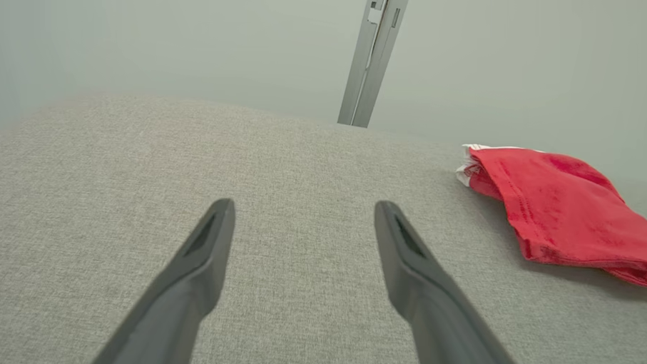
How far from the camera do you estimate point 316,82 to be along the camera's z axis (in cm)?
76.4

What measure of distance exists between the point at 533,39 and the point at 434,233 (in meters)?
0.640

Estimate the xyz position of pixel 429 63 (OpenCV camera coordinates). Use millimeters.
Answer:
(220, -248, 755)

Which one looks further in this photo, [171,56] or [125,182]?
[171,56]

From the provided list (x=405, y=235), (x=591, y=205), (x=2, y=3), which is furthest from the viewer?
(x=2, y=3)

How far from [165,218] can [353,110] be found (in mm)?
614

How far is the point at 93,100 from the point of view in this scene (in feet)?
1.350

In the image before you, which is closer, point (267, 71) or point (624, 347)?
point (624, 347)

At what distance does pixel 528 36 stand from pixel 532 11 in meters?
0.047

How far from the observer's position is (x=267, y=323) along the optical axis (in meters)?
0.201

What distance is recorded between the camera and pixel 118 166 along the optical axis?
0.292 metres

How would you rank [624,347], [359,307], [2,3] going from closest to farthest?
1. [359,307]
2. [624,347]
3. [2,3]

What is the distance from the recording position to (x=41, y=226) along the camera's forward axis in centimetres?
22.1

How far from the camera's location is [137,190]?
0.270 m

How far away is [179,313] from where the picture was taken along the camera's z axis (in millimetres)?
68

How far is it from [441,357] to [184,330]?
0.166 feet

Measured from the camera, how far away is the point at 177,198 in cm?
27.1

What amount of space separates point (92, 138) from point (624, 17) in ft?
3.147

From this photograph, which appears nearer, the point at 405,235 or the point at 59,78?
the point at 405,235

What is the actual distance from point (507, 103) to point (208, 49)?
0.662m

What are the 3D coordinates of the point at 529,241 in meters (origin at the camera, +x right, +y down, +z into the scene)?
(0.161, 0.047, 0.282)

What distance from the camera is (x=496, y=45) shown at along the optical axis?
74.1 cm

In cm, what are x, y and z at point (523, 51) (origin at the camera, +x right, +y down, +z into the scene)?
(40.9, -26.9, 74.8)
